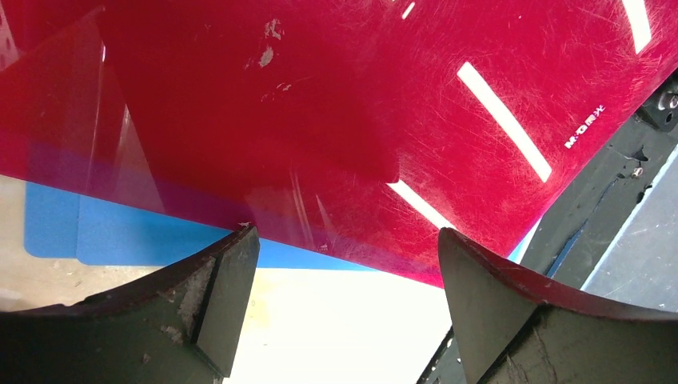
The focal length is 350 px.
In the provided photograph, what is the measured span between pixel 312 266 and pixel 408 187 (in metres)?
0.06

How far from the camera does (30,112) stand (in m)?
0.10

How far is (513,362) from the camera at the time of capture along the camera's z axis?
0.265 feet

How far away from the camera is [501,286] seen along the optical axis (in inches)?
3.41

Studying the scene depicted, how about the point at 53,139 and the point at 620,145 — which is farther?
the point at 620,145

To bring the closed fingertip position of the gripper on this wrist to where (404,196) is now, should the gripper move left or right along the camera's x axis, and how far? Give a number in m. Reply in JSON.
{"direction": "right", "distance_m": 0.030}

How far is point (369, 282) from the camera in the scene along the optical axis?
19.5 cm

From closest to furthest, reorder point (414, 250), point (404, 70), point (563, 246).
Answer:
point (404, 70) < point (414, 250) < point (563, 246)

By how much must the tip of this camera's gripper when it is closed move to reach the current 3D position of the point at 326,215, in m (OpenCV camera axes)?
(-0.008, -0.008, 0.010)

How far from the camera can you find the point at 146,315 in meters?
0.07

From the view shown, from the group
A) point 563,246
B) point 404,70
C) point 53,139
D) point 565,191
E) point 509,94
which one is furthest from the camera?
point 563,246

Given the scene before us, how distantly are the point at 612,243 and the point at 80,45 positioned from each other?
0.37 meters

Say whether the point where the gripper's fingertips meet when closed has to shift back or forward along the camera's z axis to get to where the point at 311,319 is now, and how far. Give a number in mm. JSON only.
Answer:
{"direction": "forward", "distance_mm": 38}

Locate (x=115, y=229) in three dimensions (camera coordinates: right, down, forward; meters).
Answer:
(-0.086, 0.014, 0.128)

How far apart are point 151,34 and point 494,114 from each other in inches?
5.75

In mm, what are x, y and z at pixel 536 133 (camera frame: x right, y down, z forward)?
(101, -31, 181)

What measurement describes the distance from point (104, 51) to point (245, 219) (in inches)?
2.96

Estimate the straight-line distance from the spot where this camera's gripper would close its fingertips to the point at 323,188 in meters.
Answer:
0.02

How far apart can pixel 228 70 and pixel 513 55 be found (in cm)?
12.4

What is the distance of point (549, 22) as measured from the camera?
0.15 metres

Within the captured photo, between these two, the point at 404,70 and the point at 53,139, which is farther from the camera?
the point at 404,70

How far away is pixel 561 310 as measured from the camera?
0.210 ft

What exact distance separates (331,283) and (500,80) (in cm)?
13.0

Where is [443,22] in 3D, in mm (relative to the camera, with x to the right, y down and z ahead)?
(40, -68, 138)

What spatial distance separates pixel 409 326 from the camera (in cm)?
22.5

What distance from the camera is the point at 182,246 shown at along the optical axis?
14.2 centimetres

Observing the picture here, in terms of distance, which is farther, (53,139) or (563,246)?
(563,246)
